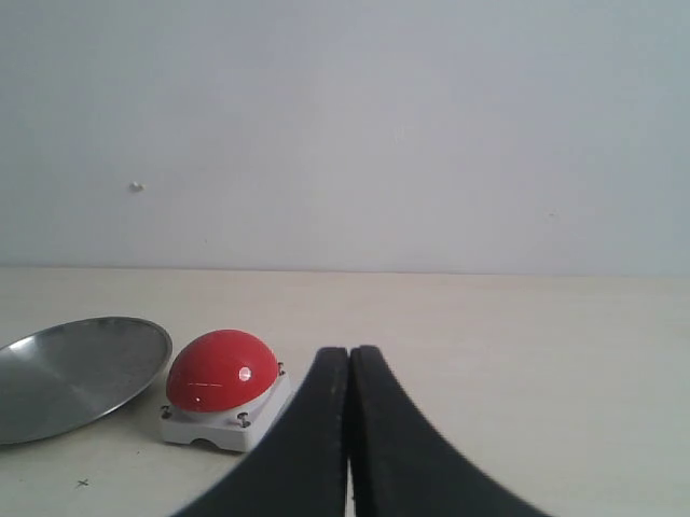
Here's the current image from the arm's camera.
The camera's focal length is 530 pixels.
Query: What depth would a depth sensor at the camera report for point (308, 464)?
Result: 7.2 centimetres.
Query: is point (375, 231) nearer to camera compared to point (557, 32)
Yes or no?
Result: No.
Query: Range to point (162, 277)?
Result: 75.5 centimetres.
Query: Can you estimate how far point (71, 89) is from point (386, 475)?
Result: 76.4 centimetres.
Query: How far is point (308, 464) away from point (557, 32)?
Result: 61.1 centimetres.
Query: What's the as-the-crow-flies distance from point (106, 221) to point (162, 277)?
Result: 12.0 centimetres.
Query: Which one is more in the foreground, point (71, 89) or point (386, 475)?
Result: Point (386, 475).
